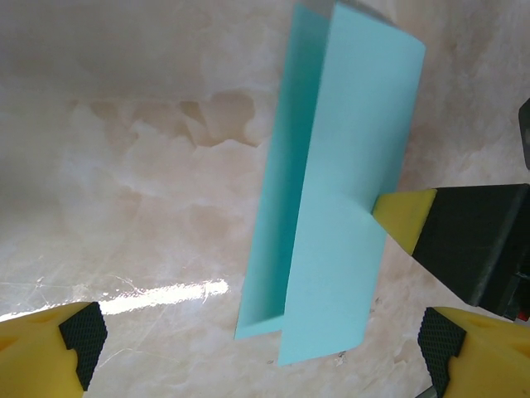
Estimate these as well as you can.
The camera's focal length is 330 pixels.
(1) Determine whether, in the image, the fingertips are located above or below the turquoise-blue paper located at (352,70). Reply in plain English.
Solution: In the image, the fingertips are below the turquoise-blue paper located at (352,70).
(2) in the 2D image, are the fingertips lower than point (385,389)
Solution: No.
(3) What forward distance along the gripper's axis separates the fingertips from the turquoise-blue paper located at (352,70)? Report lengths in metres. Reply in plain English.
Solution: In the gripper's forward direction, the gap from the tips to the turquoise-blue paper located at (352,70) measures 0.113 metres.
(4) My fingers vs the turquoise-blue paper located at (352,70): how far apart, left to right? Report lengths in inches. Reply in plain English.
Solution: Measured left/right from the fingertips, the turquoise-blue paper located at (352,70) sits 1.8 inches to the right.
